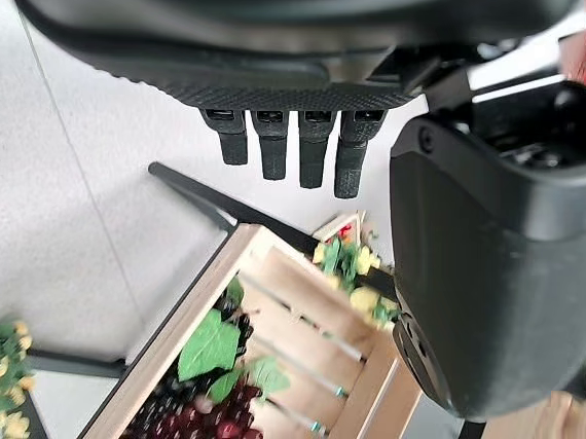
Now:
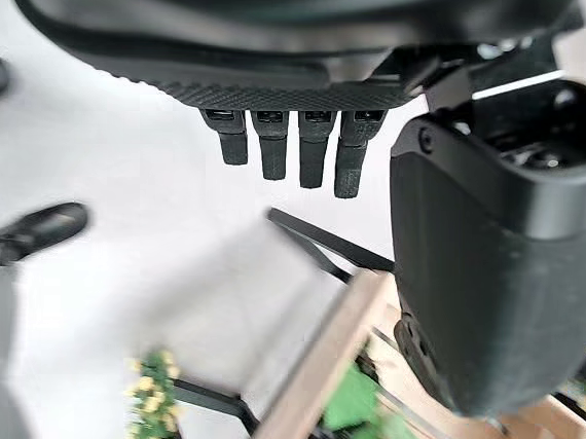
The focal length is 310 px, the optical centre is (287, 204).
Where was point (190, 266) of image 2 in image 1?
[47, 224]
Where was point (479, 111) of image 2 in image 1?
on the gripper
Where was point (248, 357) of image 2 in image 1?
[129, 321]
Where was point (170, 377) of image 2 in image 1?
[22, 348]
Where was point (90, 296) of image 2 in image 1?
out of view
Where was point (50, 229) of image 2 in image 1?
out of view
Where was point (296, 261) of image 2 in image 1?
[186, 220]
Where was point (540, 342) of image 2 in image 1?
on the gripper
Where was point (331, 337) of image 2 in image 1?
[197, 292]
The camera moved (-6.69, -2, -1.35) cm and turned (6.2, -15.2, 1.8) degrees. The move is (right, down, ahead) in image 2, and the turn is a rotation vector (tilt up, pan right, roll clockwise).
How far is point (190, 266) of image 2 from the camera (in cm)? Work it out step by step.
In image 1: (47, 224)
Lens distortion: small
With the camera's turn undone = (47, 224) rotated by (-6.2, 15.2, -1.8) degrees = (157, 258)
Parallax in x = 157 - 190 = -33 px
Pixels from centre = 157 - 287 = -130 px
Depth = (focal length · move right - pixels from centre · move ahead) / parallax = (310 · (-6.69) - (-130) · (-1.35)) / (-33) = (-2073.9 - 175.5) / (-33) = -2249.4 / (-33) = 68.2 cm
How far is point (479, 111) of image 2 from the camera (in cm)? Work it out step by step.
In image 1: it moves with the camera, so can't triangulate
Depth by eye ≈ 5.6 cm
